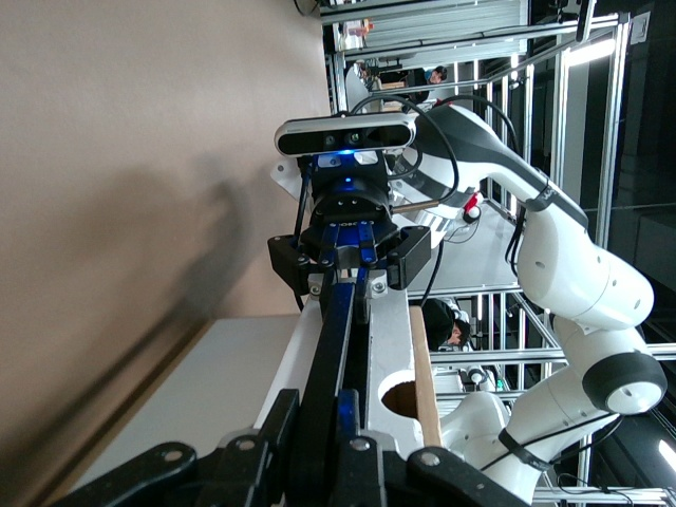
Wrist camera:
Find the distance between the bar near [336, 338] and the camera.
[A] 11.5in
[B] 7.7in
B
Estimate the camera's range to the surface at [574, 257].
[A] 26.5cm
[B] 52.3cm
B
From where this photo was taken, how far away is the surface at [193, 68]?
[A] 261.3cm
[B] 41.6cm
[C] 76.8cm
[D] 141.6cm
B
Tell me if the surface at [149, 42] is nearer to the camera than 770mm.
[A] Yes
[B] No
A
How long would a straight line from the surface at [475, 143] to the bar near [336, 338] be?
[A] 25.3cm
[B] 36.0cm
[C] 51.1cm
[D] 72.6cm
B
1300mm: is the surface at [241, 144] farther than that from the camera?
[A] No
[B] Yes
A
